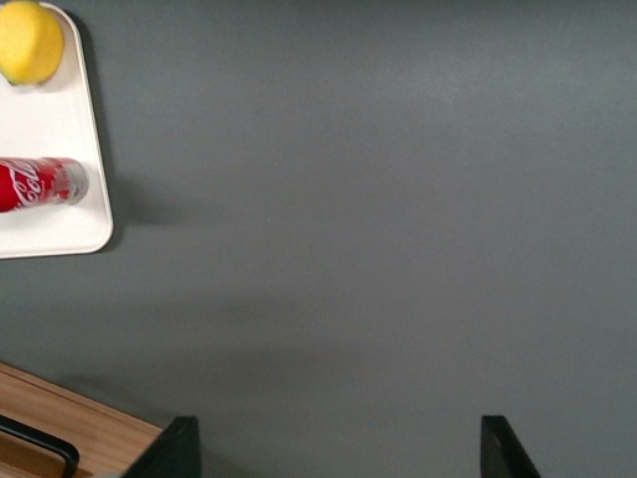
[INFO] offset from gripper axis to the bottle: Left by 31 centimeters; up by 9 centimeters.
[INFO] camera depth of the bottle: 41 centimeters.
